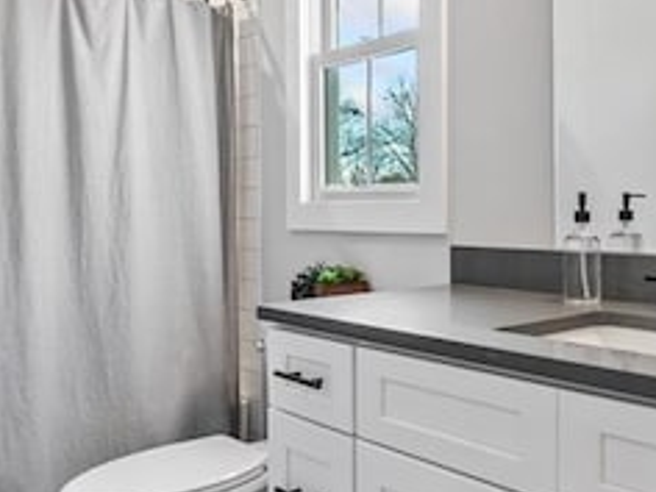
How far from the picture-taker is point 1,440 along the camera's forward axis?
8.38 ft

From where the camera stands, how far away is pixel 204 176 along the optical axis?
9.55 feet

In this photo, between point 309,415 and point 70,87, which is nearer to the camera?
point 309,415

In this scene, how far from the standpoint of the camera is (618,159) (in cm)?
161

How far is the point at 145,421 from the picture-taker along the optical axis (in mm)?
2787

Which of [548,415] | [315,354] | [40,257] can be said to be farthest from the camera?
[40,257]

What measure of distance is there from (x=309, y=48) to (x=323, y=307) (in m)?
1.28

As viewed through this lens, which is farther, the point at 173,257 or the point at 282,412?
the point at 173,257

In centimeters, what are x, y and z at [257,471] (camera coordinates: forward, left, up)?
(213, 16, -59)

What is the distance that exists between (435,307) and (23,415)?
1.52 meters

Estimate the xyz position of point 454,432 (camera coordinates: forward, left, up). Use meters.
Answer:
(1.23, -0.21, -0.30)

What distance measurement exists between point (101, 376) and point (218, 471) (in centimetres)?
74

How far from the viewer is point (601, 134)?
1.64m

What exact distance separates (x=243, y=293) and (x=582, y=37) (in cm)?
181

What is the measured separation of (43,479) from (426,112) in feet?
5.29

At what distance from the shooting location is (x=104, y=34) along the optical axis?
275cm

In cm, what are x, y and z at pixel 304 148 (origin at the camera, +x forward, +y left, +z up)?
(268, 6, 33)

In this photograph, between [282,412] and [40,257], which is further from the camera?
[40,257]

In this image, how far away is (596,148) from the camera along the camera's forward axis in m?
1.65

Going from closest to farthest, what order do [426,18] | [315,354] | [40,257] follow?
[315,354]
[426,18]
[40,257]

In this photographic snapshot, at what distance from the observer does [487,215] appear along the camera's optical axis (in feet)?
6.40

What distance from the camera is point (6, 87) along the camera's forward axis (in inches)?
102

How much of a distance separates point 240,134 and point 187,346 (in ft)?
2.64
